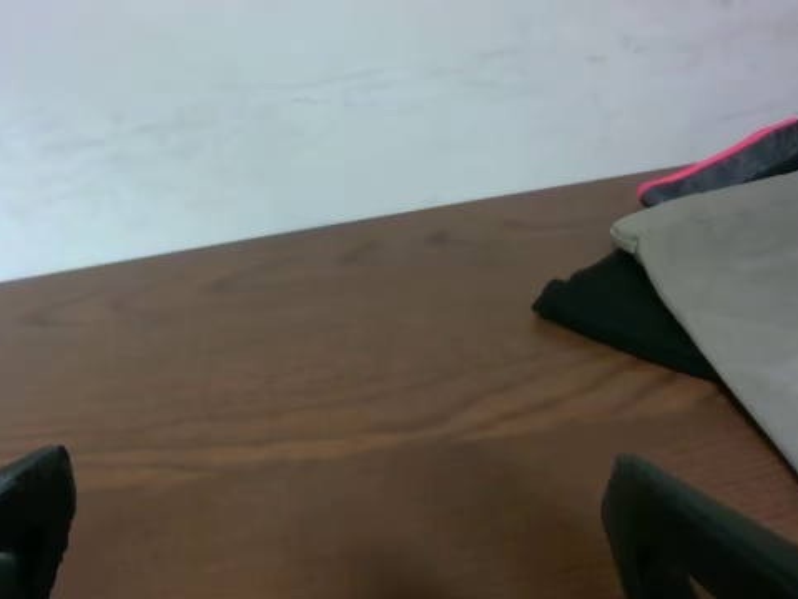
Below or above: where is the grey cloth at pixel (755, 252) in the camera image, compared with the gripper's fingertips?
above
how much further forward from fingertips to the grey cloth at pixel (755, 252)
11 in
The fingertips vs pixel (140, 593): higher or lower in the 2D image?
higher
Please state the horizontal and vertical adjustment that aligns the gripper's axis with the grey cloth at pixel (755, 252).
11 in right, 2 in down
